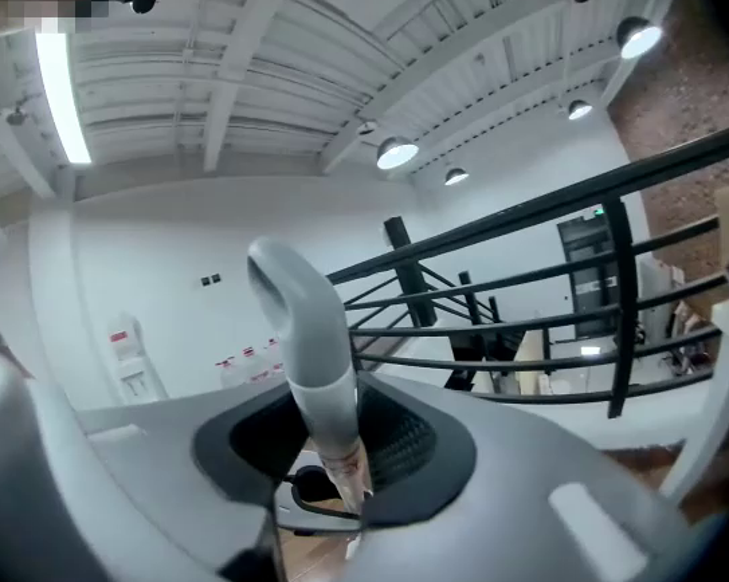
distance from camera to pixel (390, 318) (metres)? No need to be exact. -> 3.5
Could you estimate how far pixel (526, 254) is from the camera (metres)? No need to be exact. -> 4.4
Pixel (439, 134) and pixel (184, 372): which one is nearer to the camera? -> pixel (184, 372)
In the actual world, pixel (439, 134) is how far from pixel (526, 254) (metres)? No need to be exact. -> 3.5
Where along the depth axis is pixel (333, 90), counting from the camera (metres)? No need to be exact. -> 1.7
